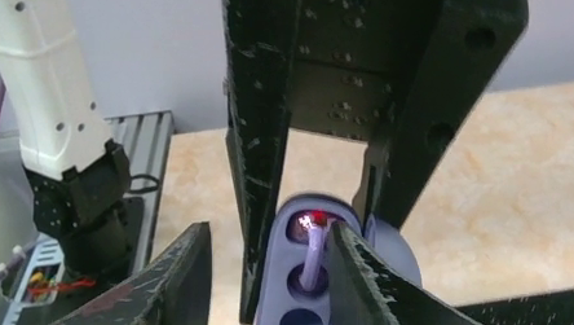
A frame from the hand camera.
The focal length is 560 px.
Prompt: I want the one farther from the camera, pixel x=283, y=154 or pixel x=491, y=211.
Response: Pixel x=491, y=211.

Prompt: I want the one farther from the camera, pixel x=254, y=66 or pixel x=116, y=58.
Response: Pixel x=116, y=58.

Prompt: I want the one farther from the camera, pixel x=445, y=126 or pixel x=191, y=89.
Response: Pixel x=191, y=89.

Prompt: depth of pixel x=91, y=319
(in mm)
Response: ~84mm.

